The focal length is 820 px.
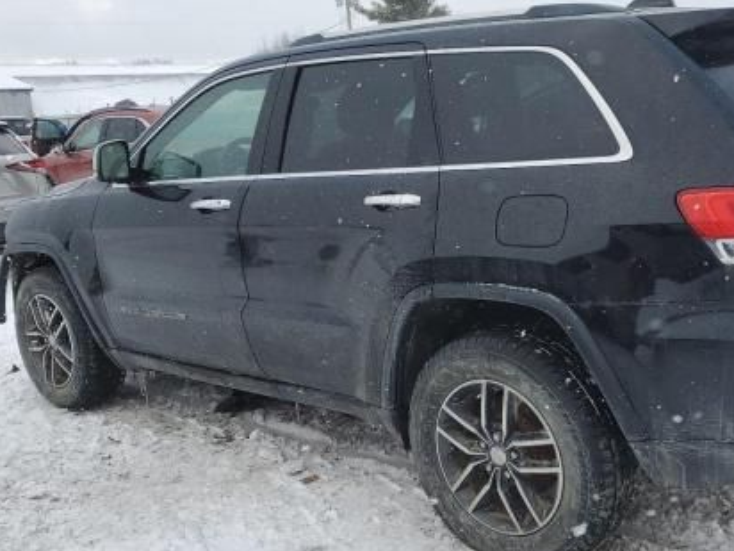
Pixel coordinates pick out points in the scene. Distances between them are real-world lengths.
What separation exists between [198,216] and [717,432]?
7.96 feet

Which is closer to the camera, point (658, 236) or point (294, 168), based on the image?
point (658, 236)

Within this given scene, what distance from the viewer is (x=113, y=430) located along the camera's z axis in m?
4.53

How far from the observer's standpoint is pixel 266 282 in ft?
11.5

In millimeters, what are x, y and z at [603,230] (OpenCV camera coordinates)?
(712, -135, 2420)

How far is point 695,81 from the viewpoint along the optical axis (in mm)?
2384

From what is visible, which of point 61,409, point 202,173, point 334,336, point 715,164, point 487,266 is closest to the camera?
point 715,164

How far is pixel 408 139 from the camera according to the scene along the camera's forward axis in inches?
120

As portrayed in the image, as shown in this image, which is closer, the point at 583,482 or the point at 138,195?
the point at 583,482

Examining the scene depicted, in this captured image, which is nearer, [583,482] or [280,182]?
[583,482]

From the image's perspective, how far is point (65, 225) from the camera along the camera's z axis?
4621mm

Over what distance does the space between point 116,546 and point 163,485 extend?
530 millimetres

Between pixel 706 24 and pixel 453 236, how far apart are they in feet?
3.46

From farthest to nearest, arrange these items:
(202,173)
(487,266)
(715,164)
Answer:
(202,173) → (487,266) → (715,164)

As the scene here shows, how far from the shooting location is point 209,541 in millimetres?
3263

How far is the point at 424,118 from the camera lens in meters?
3.00

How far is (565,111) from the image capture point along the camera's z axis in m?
2.61

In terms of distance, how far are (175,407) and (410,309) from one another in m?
2.33

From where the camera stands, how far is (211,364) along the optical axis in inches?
158

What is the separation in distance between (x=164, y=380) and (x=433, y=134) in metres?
2.96

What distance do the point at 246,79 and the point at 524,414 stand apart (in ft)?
6.62

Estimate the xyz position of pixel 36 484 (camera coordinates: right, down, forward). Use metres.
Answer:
(-1.52, 0.96, 3.95)

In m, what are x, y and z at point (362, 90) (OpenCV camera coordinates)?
(-0.01, -0.74, 3.30)
